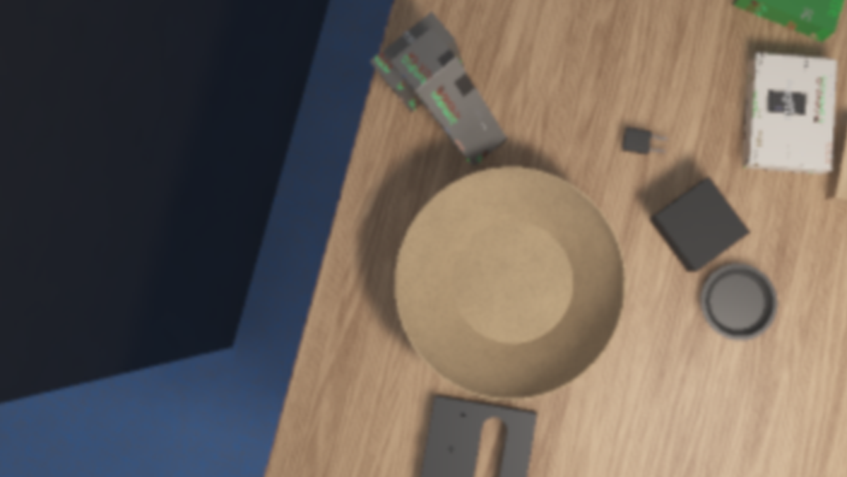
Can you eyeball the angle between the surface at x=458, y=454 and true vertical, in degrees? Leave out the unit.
89
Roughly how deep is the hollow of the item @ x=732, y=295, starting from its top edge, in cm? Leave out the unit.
1
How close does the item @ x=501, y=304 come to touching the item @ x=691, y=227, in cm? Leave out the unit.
5
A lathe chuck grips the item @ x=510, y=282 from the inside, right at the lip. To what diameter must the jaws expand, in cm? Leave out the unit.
20
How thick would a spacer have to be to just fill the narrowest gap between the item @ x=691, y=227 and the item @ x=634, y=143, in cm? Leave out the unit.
4
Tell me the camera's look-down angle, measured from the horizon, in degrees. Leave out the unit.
83
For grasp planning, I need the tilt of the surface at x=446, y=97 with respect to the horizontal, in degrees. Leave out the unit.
69
